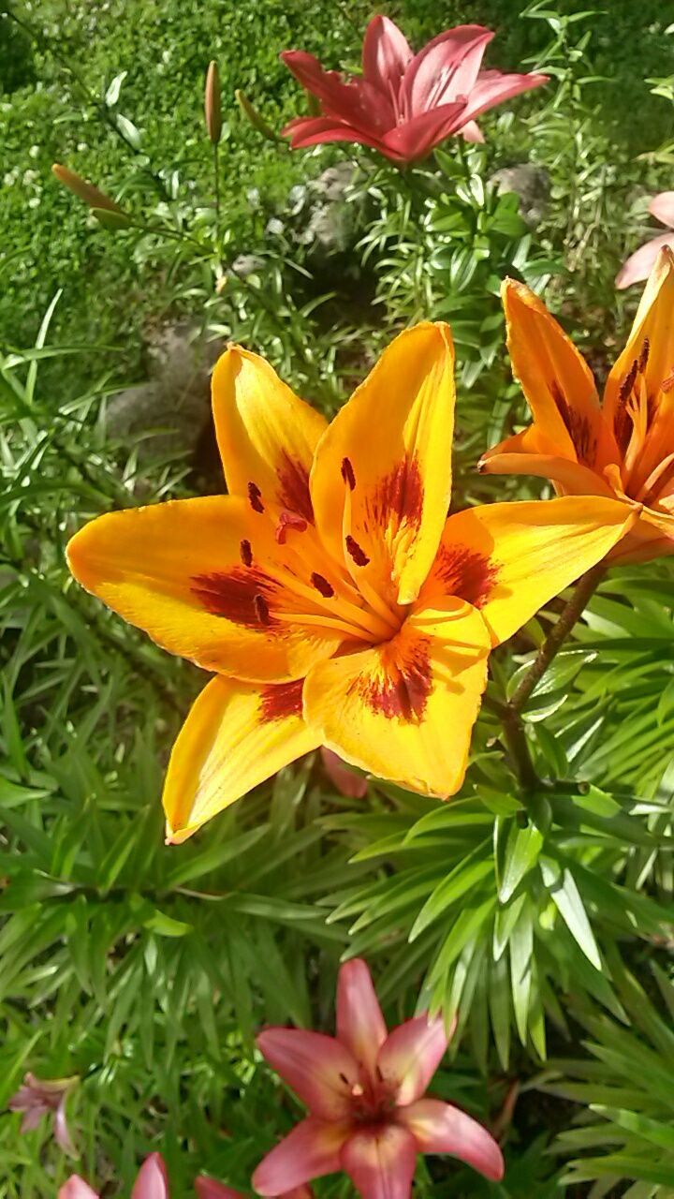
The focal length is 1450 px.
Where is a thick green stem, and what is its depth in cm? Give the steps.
Position in the image: (536, 675)
Opposite edges: (521, 791), (598, 562)
Size in pixels = sqrt((598 - 521)**2 + (791 - 562)**2) = 242 px
Physical size ~ 8.5 cm
Distance from the camera = focal length * physical size / size in pixels = 1450 * 8.5 / 242 = 50.9 cm
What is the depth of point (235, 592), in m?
0.507
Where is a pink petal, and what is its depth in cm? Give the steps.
Position in the image: (358, 1013)
Opposite edges: (353, 959), (370, 1073)
Size in pixels = sqrt((370 - 353)**2 + (1073 - 959)**2) = 115 px
Physical size ~ 5.0 cm
Distance from the camera = focal length * physical size / size in pixels = 1450 * 5.0 / 115 = 63.0 cm
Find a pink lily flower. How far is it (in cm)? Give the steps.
Position in the image: (403, 91)
Opposite edges: (283, 129), (547, 77)
Size in pixels = sqrt((547 - 283)**2 + (129 - 77)**2) = 269 px
Physical size ~ 12.4 cm
Distance from the camera = focal length * physical size / size in pixels = 1450 * 12.4 / 269 = 66.8 cm
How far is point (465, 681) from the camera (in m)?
0.459
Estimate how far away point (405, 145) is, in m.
0.639
